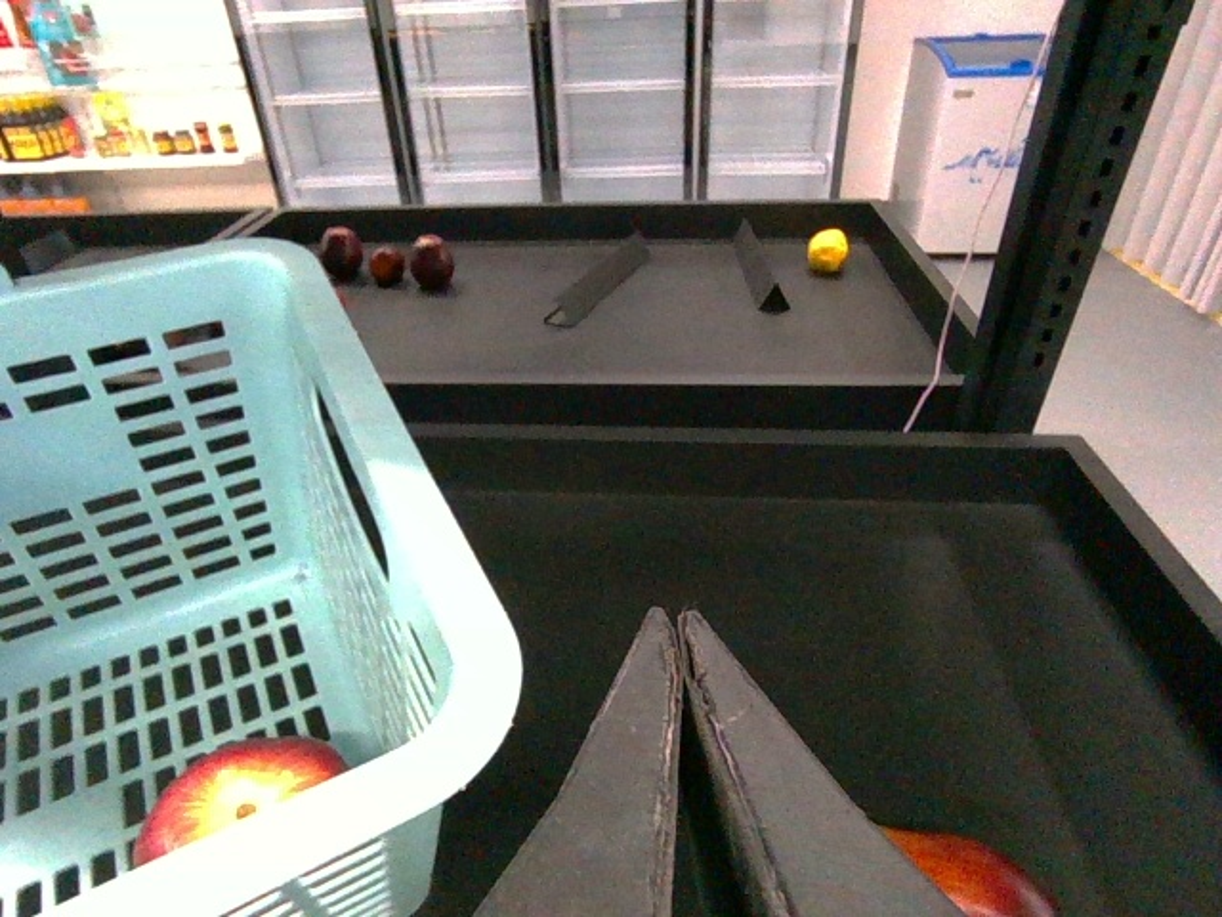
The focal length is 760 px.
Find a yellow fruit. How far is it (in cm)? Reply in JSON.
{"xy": [825, 251], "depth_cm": 127.3}
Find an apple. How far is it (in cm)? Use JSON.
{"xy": [231, 788], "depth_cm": 28.2}
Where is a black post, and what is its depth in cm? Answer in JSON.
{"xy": [1070, 191], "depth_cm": 64.3}
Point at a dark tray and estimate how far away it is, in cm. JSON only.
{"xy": [860, 575], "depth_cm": 70.3}
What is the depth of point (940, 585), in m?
0.69
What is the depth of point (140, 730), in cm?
37.4
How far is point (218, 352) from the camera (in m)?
0.37
